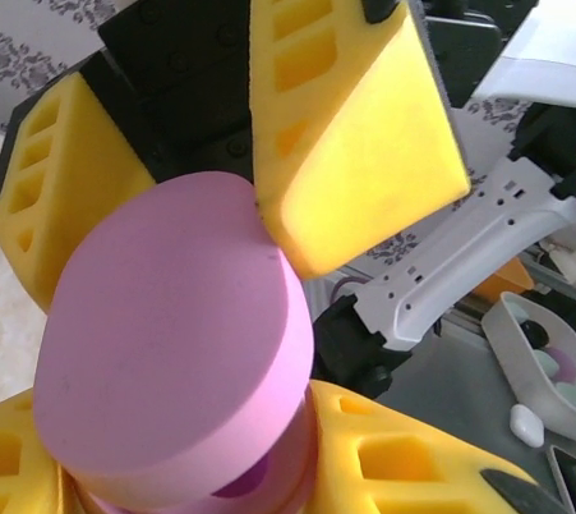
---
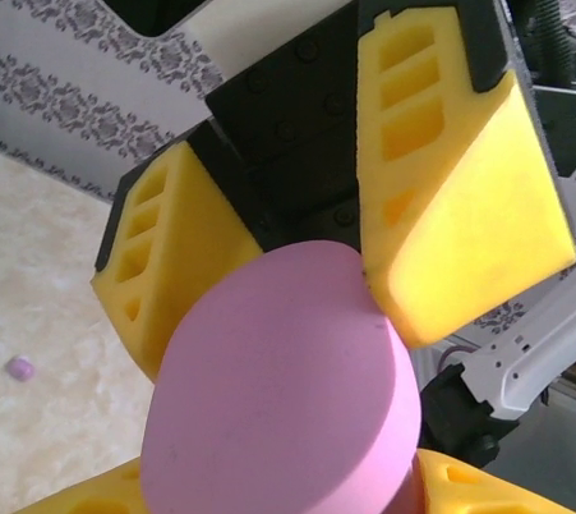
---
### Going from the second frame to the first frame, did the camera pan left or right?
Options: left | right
right

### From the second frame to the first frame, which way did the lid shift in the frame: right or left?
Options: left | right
left

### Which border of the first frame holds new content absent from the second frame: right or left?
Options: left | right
right

